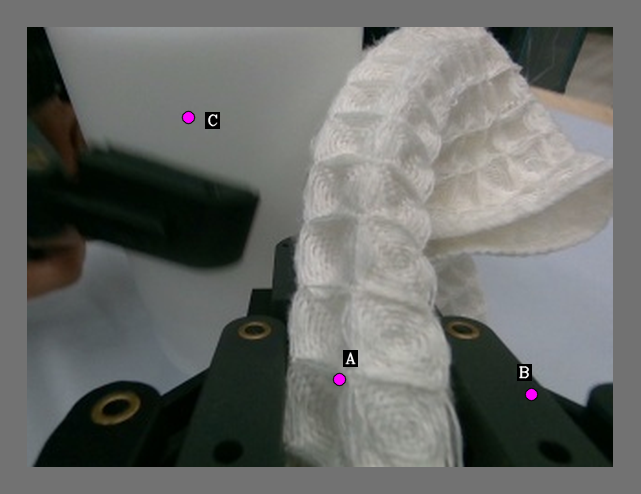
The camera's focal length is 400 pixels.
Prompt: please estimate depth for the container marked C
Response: Roughly 4.2 inches.

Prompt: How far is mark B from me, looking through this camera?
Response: The camera is 2.4 inches from mark B.

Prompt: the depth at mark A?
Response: 2.5 inches, roughly.

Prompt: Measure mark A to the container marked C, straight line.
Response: Close to 3.2 inches.

